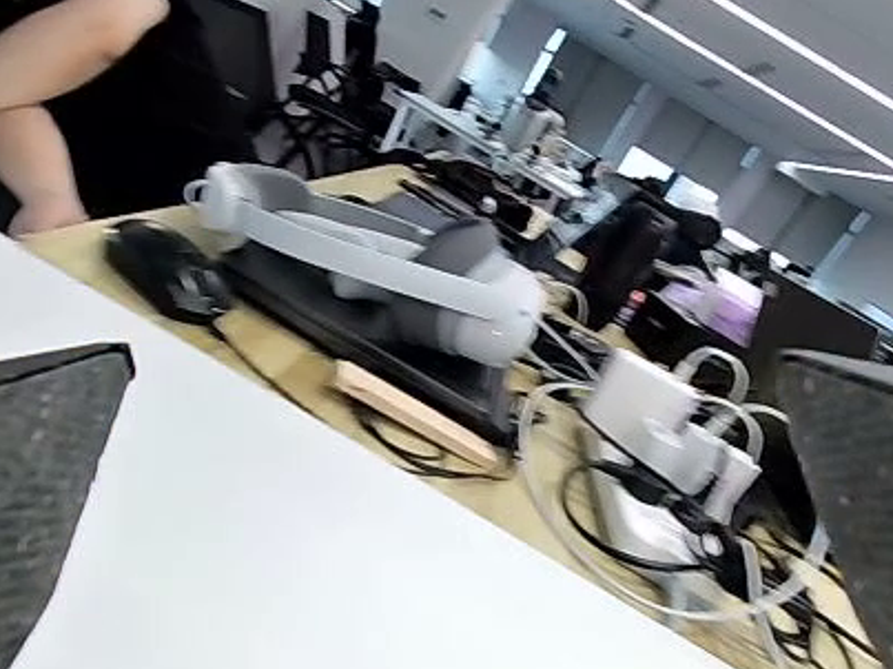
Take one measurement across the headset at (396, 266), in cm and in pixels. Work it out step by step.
Physical size ≈ 30.0 cm
Edge pixels: (192, 205), (540, 309)
Size in the image = sqrt((540 - 192)^2 + (309 - 205)^2) = 363 px
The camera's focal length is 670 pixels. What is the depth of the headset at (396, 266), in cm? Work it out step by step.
Distance from the camera = focal length * physical size / size in the image = 670 * 30.0 / 363 = 55.4 cm
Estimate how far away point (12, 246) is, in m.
0.433
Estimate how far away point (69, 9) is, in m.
0.785
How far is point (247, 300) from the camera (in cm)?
53.8
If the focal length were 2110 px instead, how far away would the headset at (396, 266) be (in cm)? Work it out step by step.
Distance from the camera = focal length * physical size / size in the image = 2110 * 30.0 / 363 = 174.4 cm
